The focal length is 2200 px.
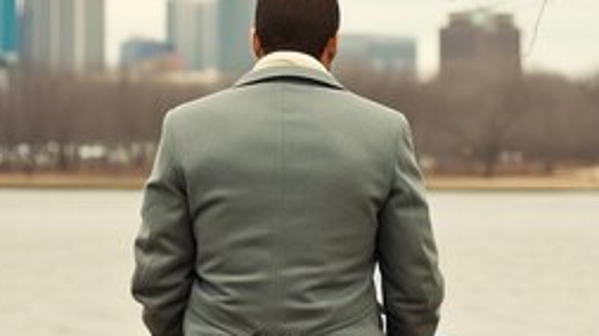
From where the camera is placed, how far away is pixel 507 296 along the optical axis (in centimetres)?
4369

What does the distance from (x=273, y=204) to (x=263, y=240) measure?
91 mm

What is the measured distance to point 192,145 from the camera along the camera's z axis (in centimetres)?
549

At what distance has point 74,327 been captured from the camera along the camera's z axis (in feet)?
115

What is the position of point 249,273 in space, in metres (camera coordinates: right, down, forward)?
(-0.12, 0.26, 5.46)

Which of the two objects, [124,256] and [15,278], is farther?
[124,256]

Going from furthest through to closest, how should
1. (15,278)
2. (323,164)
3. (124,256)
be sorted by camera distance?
(124,256)
(15,278)
(323,164)

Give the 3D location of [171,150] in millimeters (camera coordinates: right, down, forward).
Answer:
(-319, -44, 5503)

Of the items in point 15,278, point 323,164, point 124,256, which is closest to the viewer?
point 323,164

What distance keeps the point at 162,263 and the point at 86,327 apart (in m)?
29.8

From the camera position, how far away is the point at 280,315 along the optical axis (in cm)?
543

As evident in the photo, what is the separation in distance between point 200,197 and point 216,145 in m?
0.14

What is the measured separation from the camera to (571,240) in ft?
242

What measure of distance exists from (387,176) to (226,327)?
550 millimetres

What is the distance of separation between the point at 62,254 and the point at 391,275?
55828 mm

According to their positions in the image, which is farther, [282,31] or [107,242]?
[107,242]

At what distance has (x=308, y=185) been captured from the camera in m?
5.45

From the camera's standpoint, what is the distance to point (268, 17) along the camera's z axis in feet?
18.7

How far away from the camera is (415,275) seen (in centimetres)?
546

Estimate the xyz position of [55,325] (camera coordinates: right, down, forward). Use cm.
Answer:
(-394, 255, 3564)

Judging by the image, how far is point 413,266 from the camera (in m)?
5.47

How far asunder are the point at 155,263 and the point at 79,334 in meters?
28.3

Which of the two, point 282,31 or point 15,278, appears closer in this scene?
point 282,31
